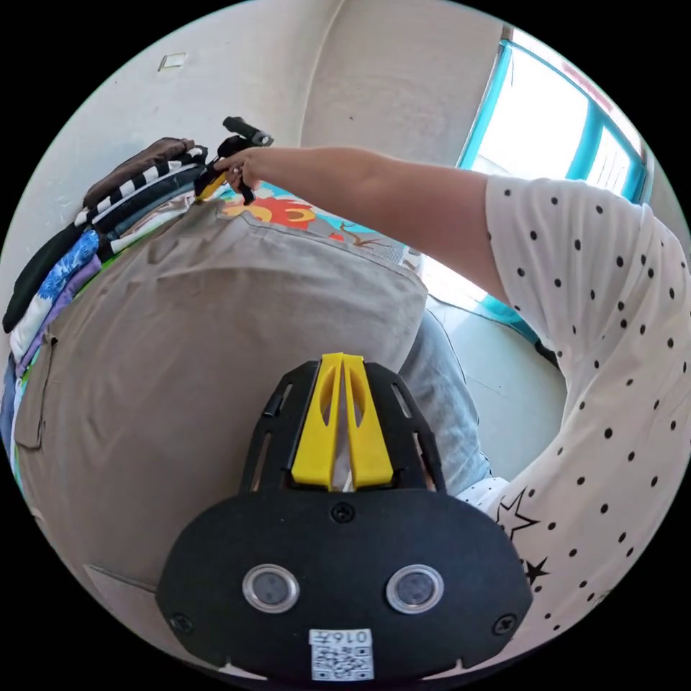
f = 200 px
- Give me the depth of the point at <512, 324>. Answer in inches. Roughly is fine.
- The point at <512, 324> sits about 66 in away.
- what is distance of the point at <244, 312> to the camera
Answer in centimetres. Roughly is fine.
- Roughly 24 cm.
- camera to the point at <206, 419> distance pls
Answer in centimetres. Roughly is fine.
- 16 cm from the camera.
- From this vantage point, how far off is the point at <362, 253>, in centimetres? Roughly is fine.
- It's roughly 34 cm from the lens.
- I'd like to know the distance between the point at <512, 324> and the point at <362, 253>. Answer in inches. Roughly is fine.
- About 85 in, straight-line.
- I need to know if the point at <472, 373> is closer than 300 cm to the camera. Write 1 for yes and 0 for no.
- 1
